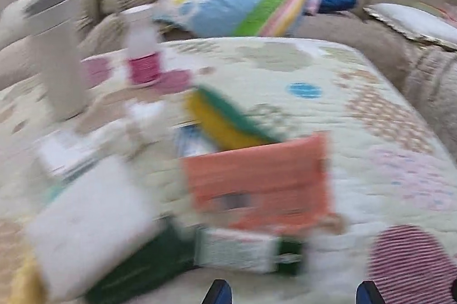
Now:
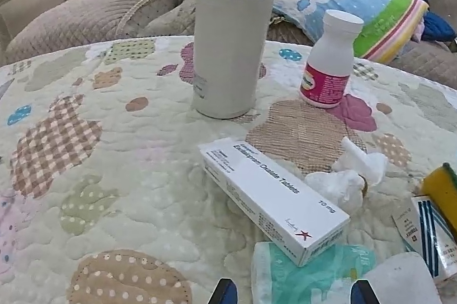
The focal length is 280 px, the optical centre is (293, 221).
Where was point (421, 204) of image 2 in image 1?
[186, 127]
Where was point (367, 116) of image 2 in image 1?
[183, 81]
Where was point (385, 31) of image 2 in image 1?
[272, 12]
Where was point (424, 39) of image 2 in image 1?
[322, 11]
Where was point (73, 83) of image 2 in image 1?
out of view
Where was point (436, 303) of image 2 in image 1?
[131, 191]
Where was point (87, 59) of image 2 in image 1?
out of view
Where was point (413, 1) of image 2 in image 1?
out of view
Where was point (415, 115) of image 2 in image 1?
[243, 67]
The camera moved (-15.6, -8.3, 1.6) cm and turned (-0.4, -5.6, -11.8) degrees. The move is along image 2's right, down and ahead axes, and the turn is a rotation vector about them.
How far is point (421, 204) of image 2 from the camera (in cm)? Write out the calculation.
Match in image 1: (186, 127)
Lens distortion: too large to triangulate
Estimated depth ≈ 20.6 cm
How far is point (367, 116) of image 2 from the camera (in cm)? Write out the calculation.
Match in image 1: (183, 81)
Lens distortion: too large to triangulate
Estimated depth ≈ 30.3 cm
